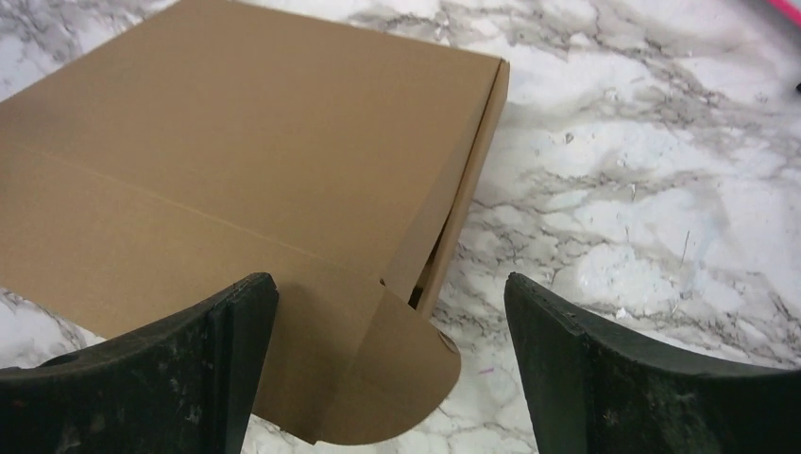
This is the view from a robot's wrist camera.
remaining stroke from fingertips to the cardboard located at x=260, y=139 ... 8.8 centimeters
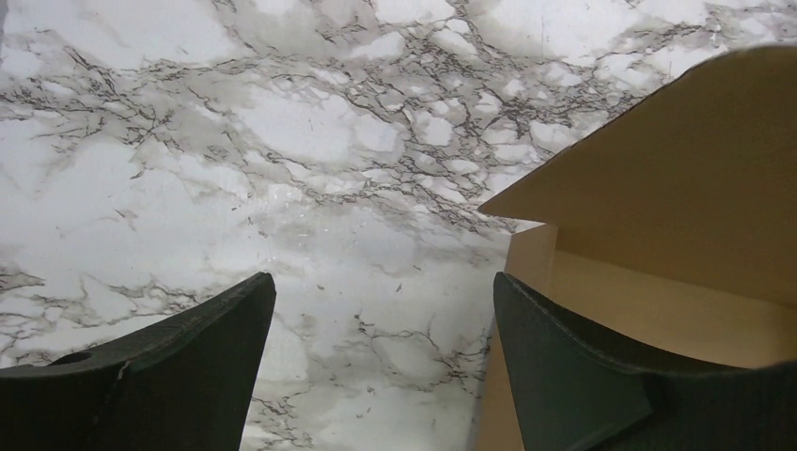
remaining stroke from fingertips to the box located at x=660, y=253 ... 6.2 centimeters
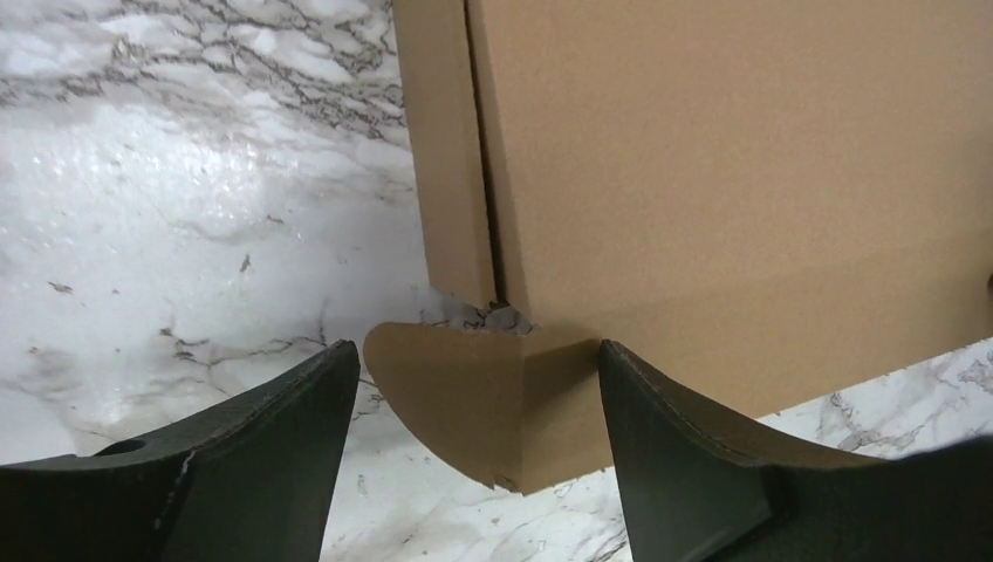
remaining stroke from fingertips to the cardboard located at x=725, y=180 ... 5.5 centimeters
